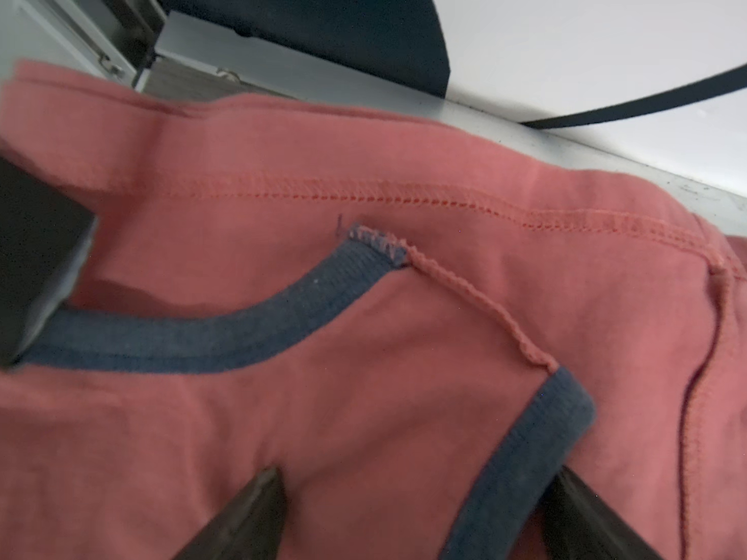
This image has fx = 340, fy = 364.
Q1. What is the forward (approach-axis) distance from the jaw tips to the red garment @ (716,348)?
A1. 0.026 m

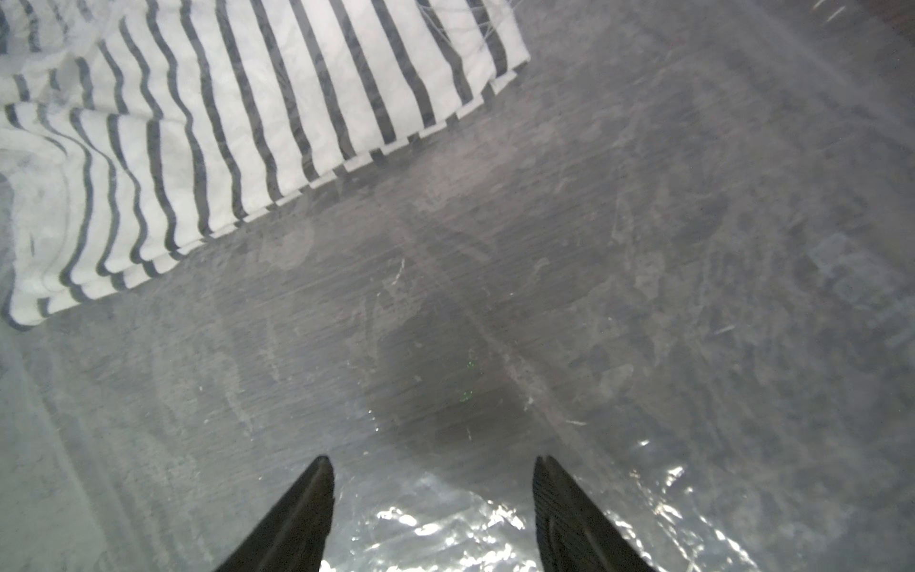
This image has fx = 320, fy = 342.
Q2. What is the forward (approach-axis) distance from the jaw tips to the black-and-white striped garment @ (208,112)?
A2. 0.115 m

